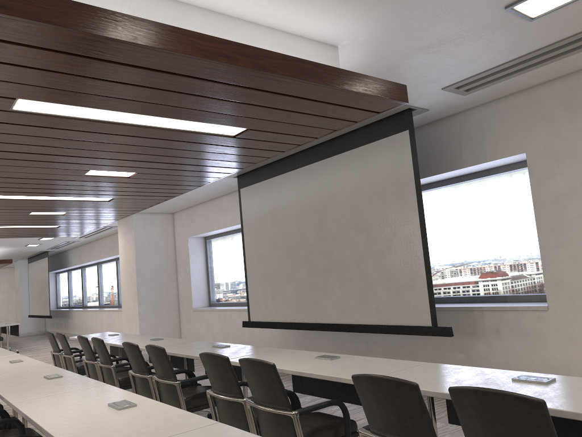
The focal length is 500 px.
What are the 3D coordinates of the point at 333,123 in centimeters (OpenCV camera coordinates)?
(31, -69, 366)

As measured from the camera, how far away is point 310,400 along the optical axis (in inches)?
222

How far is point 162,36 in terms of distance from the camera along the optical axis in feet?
7.50

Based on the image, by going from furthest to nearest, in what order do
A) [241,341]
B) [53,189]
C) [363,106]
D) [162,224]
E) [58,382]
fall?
[162,224] > [241,341] > [53,189] > [58,382] > [363,106]

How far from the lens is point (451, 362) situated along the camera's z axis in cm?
535

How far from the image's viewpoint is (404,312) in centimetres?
504

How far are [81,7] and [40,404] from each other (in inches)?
87.8

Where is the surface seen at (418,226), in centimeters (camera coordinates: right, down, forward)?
(124, 8, 491)

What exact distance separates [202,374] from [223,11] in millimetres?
6245

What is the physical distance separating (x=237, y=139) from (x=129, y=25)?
170 cm

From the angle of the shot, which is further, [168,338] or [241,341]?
[241,341]

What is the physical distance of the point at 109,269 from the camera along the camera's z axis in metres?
15.1

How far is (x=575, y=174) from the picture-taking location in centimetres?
438

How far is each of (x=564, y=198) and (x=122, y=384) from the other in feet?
15.3

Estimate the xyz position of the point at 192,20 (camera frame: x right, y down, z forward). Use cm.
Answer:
(-54, -109, 277)

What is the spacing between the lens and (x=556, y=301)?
4.51m

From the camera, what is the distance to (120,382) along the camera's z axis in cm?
527

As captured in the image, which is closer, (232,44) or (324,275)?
(232,44)

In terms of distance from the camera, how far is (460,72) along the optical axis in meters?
4.15

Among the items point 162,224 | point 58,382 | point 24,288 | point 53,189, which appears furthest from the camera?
point 24,288

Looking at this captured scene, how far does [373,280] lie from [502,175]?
1758mm

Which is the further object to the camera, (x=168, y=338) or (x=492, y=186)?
(x=168, y=338)

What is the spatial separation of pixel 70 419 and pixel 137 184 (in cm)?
301
